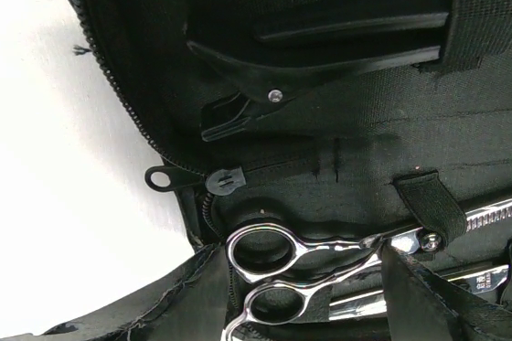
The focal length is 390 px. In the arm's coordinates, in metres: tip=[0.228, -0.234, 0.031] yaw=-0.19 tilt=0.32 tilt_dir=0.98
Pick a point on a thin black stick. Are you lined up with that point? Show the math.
Thin black stick: pixel (349, 25)
Spot straight below the gripper: (302, 252)
Gap right in the picture ≈ 0.009 m
Gap up in the picture ≈ 0.084 m
Picture right, in the arm's axes = (cos(yaw), sin(yaw)) = (cos(-0.19), sin(-0.19)) = (0.982, -0.189)
Picture up, in the arm's axes = (-sin(yaw), cos(yaw)) = (0.189, 0.982)
Move = gap right * picture right + gap up * picture up = 0.009 * (0.982, -0.189) + 0.084 * (0.189, 0.982) = (0.025, 0.081) m
New position = tip + move = (0.228, -0.234) + (0.025, 0.081) = (0.253, -0.153) m
Length of the move = sqrt(0.025^2 + 0.081^2) = 0.085 m
Lined up (within 0.02 m)? 0.085 >= 0.02, so no
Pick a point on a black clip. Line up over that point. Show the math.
Black clip: pixel (284, 83)
Spot straight below the gripper: (302, 252)
Gap right in the picture ≈ -0.006 m
Gap up in the picture ≈ 0.070 m
Picture right, in the arm's axes = (cos(yaw), sin(yaw)) = (cos(-0.19), sin(-0.19)) = (0.982, -0.189)
Picture up, in the arm's axes = (-sin(yaw), cos(yaw)) = (0.189, 0.982)
Move = gap right * picture right + gap up * picture up = -0.006 * (0.982, -0.189) + 0.070 * (0.189, 0.982) = (0.007, 0.070) m
New position = tip + move = (0.228, -0.234) + (0.007, 0.070) = (0.235, -0.164) m
Length of the move = sqrt(0.007^2 + 0.070^2) = 0.070 m
Lined up before moving (within 0.02 m)? 0.070 >= 0.02, so no
